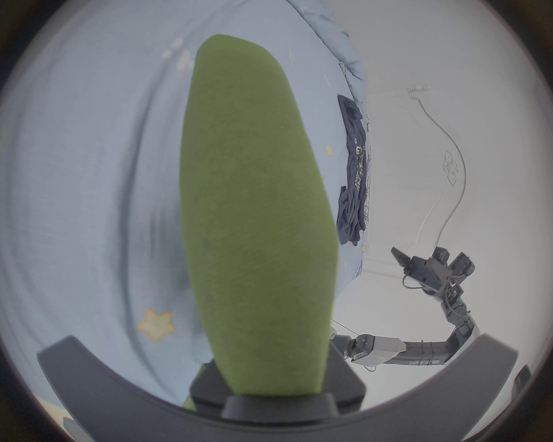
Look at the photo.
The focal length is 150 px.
Hey, which is nearer the camera, the spot at [367, 264] or the spot at [358, 131]?
=> The spot at [358, 131] is the nearer one.
Q: distance between the spot at [390, 134] and the spot at [358, 131]?
=> My estimate is 0.47 meters.
Is the spot at [163, 107] at a shallower depth than the spot at [397, 138]? True or false?
=> true
What distance is the spot at [390, 134] from the camera at?
=> The depth is 0.77 meters.
Along the viewing direction, how far away is the spot at [331, 147]?
=> Roughly 0.35 meters.
camera to the spot at [355, 164] distance pls
=> Roughly 0.53 meters from the viewpoint.
